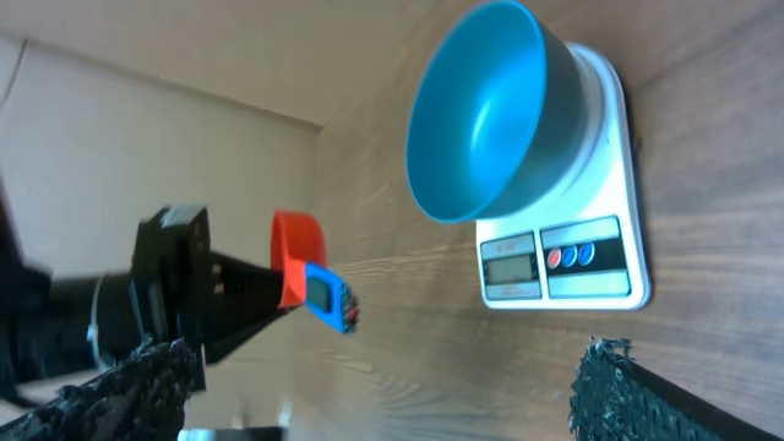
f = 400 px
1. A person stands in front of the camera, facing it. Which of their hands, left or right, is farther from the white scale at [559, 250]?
Right.
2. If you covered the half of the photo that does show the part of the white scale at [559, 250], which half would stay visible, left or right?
Left.
